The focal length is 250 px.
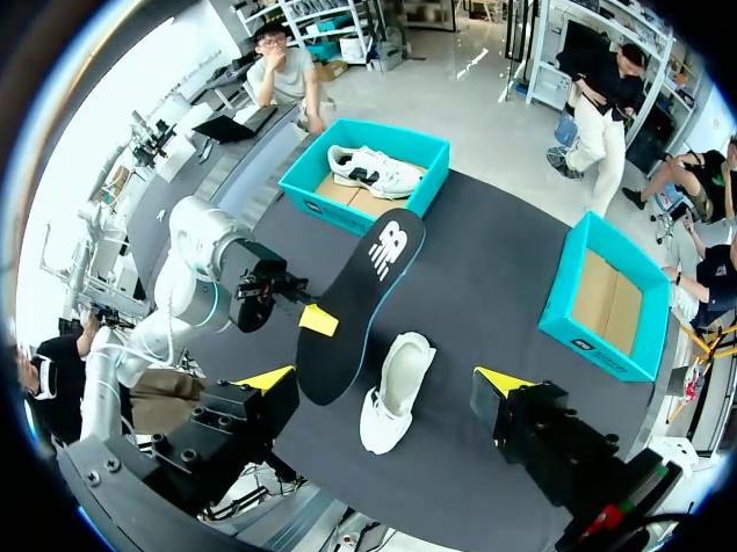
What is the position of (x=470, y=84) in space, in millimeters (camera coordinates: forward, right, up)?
(1949, 1102, 2211)

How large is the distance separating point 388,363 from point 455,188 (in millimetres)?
508

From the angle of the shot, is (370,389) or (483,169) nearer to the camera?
(370,389)

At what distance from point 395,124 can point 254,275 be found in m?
2.170

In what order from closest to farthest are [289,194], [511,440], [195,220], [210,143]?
[511,440]
[195,220]
[289,194]
[210,143]

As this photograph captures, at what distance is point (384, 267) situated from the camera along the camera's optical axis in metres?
0.251

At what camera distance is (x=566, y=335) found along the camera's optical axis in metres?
0.394

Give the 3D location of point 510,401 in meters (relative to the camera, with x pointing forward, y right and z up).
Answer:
(0.066, 0.048, -0.044)

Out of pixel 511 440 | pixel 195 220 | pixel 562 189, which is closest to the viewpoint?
pixel 511 440

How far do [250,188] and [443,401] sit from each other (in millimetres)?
1252

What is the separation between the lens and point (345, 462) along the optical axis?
18.74 inches

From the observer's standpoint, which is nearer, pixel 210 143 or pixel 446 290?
pixel 446 290

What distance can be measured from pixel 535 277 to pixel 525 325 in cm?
12.7

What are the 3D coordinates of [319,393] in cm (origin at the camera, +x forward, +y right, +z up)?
(27.9, -6.4, -14.8)

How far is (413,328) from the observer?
1.798 feet

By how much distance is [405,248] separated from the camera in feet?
0.807

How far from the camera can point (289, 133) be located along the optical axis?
1.130m

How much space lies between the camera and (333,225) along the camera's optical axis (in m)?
0.691

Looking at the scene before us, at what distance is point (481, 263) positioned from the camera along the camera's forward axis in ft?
1.822

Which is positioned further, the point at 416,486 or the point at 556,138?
the point at 556,138

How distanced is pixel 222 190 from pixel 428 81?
2531mm

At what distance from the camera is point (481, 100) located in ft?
5.982

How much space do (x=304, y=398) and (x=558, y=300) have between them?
651 mm
